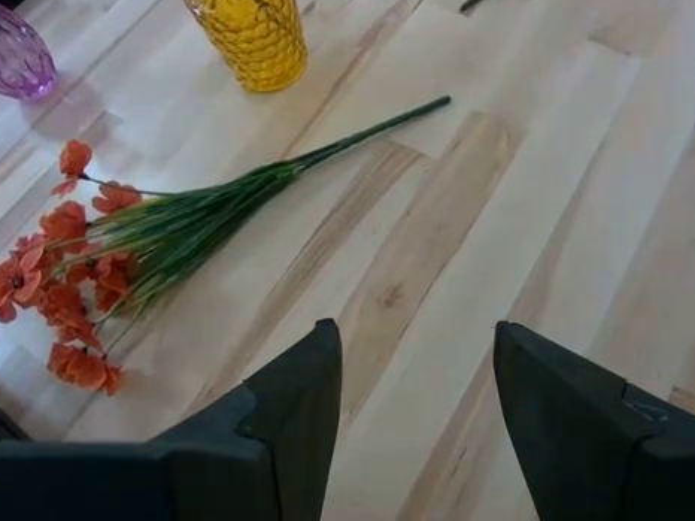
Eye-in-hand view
Considering only the image's vertical axis, the way the red-orange flower at (121, 194) lies from the yellow vase at (246, 12) is down.
The red-orange flower at (121, 194), when compared with the yellow vase at (246, 12) in the photo, sits on the left.
